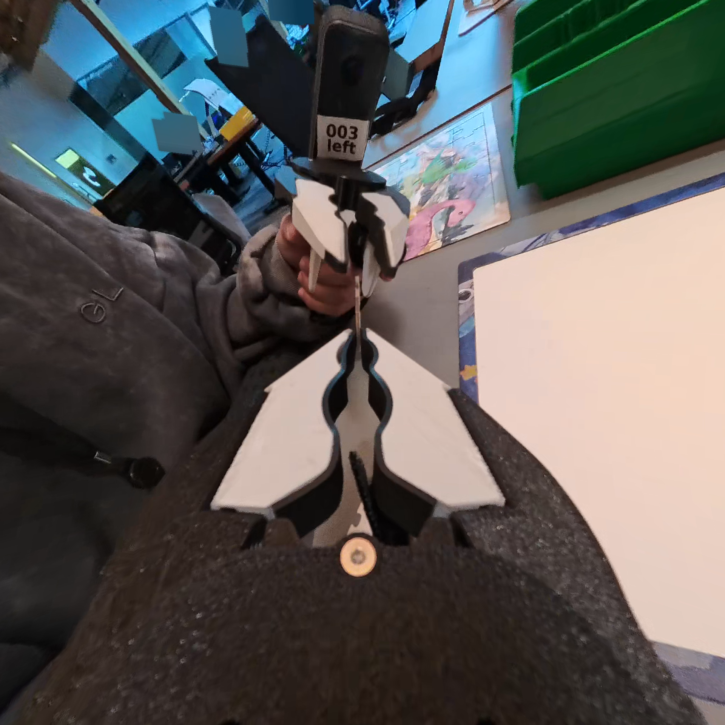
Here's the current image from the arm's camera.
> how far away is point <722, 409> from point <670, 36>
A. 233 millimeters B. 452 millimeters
A. 233 millimeters
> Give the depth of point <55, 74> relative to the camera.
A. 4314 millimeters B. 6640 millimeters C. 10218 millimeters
A. 4314 millimeters
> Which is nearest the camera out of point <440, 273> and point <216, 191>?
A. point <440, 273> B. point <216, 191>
A. point <440, 273>
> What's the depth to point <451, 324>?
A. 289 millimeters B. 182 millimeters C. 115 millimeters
A. 289 millimeters
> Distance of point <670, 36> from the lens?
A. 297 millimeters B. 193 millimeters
B. 193 millimeters
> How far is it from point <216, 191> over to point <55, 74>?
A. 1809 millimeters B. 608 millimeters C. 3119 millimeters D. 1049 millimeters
C. 3119 millimeters
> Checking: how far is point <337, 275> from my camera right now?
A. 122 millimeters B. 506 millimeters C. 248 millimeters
C. 248 millimeters
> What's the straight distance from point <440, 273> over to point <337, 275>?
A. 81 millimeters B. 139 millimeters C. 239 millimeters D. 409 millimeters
B. 139 millimeters
